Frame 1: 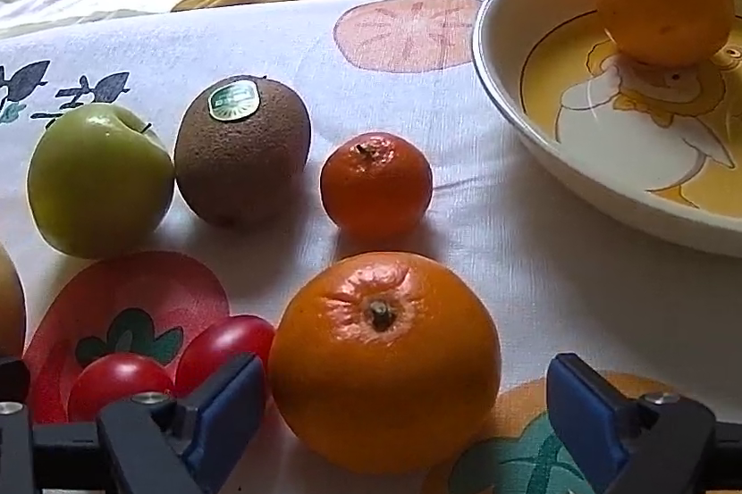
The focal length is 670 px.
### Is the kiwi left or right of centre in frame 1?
left

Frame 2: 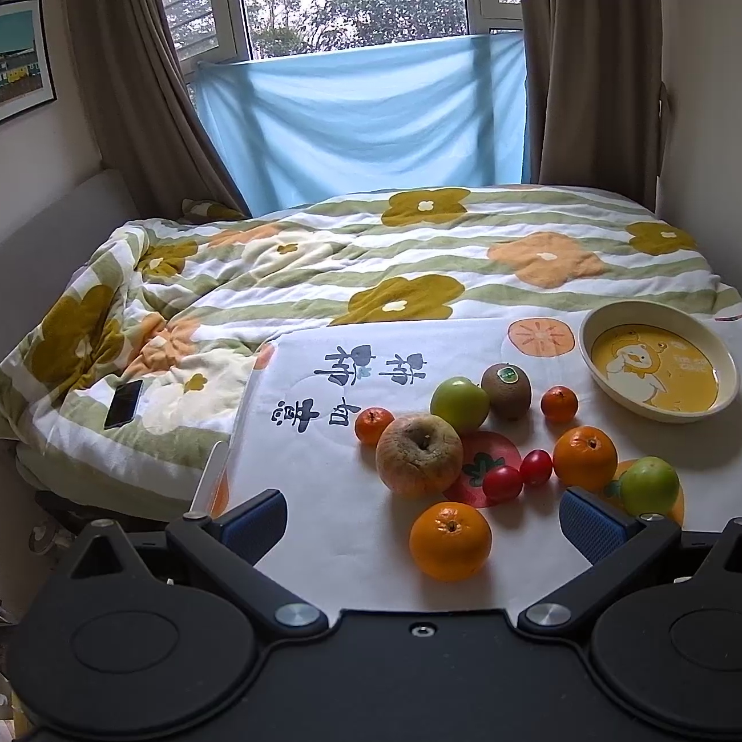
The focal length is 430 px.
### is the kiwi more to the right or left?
right

